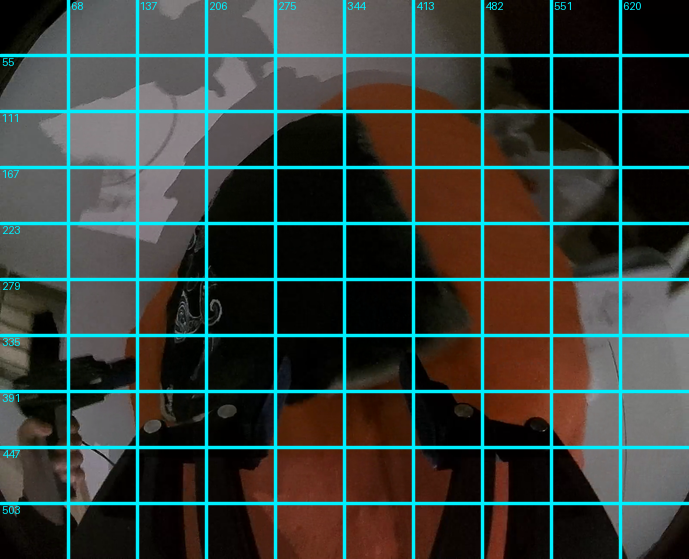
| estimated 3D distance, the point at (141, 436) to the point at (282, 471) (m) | 0.221 |
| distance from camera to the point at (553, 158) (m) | 0.307 |
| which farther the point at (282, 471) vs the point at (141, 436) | point at (282, 471) |
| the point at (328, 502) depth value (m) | 0.200 |
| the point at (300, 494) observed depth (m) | 0.214 |
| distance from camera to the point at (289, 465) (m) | 0.229 |
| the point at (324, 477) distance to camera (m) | 0.212 |
